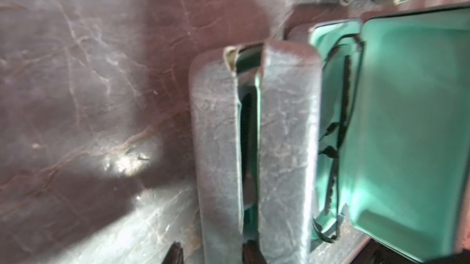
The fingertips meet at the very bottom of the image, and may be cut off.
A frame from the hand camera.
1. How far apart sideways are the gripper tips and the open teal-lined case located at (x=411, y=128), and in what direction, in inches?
right by 5.3 in
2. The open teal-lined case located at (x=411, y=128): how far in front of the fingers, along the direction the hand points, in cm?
8.0 cm
